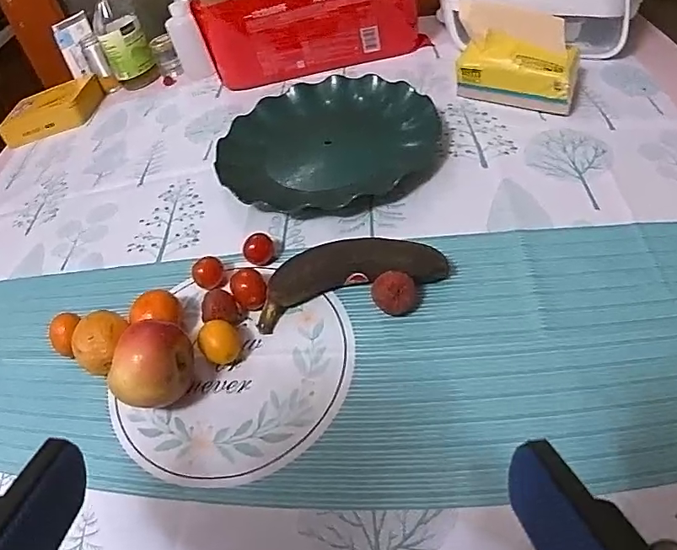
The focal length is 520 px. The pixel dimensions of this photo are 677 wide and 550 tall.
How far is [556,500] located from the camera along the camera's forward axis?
9.2 centimetres

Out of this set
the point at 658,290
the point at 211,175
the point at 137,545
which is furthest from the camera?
the point at 211,175

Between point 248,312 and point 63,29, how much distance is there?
2.347ft

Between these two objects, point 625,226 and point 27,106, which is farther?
point 27,106

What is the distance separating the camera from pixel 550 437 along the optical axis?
306mm

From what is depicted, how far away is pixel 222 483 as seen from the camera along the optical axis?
1.065 ft

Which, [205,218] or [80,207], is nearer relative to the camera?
[205,218]

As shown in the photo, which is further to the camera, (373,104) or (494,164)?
(373,104)

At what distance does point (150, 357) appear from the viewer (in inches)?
13.29

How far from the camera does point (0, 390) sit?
0.412 metres

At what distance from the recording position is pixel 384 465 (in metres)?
0.317

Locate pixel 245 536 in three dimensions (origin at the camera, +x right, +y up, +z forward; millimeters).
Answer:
(-58, -168, 298)

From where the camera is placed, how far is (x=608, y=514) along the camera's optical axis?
0.082m

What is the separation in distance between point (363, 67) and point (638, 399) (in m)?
0.543

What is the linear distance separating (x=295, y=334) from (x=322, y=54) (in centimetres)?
43.0

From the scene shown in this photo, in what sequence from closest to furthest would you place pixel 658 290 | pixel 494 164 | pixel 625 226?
pixel 658 290, pixel 625 226, pixel 494 164

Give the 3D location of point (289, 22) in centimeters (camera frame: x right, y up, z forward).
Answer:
(-5.8, 32.5, 60.5)

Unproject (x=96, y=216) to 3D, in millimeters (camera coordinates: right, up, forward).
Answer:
(-284, 71, 559)

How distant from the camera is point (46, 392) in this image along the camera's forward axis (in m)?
0.401

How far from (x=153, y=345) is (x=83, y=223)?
298mm

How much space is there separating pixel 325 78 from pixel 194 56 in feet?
0.731

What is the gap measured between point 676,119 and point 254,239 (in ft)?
1.640

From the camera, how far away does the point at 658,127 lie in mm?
488
